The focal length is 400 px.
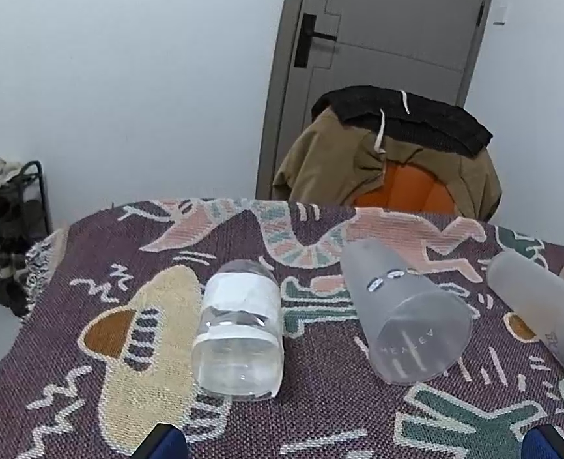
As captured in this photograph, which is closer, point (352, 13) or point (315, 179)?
point (315, 179)

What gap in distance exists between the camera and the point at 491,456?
23.0cm

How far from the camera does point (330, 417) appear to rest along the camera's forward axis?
0.863 ft

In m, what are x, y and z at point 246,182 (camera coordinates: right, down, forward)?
(-0.162, -0.214, 1.799)

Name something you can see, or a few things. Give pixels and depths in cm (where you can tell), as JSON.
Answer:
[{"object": "jacket", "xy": [386, 150], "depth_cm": 107.3}, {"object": "clear plastic bottle", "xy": [239, 334]}]

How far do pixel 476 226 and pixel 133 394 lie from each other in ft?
1.62

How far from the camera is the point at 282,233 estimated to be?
489mm

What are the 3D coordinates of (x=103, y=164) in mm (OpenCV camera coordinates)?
(-803, -318, 1672)

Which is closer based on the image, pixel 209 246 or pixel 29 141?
pixel 209 246

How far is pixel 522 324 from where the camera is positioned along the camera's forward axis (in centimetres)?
38.9

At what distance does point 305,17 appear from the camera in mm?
1495

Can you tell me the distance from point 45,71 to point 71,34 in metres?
0.19

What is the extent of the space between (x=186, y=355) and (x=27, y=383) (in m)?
0.14

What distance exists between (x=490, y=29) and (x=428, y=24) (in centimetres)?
28.7

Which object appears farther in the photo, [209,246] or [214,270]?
[209,246]

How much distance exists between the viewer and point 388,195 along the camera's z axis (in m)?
1.12

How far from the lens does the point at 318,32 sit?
1529 millimetres

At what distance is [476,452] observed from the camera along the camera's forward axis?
234mm
